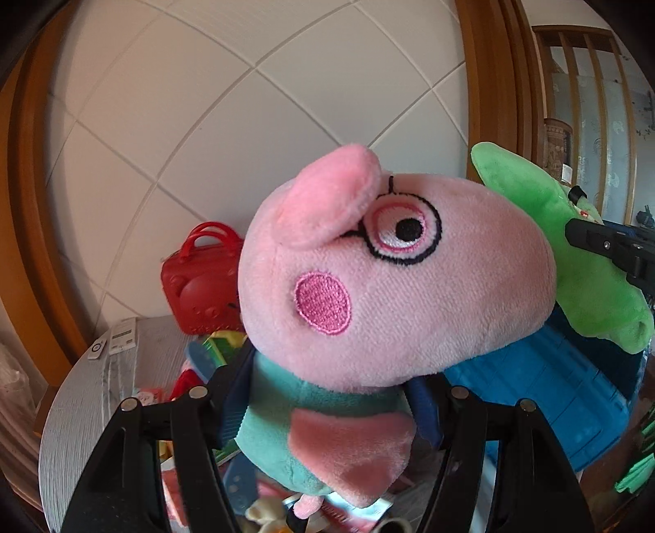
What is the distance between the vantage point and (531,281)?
0.06m

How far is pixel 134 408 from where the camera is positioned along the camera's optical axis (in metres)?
0.06

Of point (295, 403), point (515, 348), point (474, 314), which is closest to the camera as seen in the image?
point (474, 314)

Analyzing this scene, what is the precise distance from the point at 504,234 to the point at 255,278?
8.3 cm

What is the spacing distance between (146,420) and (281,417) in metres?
0.05

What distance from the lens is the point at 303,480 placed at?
8.1cm

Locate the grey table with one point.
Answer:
(90, 410)

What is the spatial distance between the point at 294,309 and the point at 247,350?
0.126 ft

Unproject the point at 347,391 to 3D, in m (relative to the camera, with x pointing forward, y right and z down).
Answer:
(0.084, 0.008, 0.042)

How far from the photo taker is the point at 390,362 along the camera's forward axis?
2.93 inches

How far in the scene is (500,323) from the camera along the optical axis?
6.4 centimetres

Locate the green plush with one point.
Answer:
[583, 290]

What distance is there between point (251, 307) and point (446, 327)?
2.51 inches

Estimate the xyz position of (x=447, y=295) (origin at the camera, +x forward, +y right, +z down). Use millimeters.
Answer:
(65, 34, 6)

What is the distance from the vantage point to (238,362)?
3.68 inches

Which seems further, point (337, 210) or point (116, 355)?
point (116, 355)

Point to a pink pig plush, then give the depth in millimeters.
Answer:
(393, 279), 68 millimeters

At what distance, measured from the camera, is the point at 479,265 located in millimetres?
64

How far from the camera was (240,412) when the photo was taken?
84 mm

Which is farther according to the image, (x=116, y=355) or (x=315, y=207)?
(x=116, y=355)
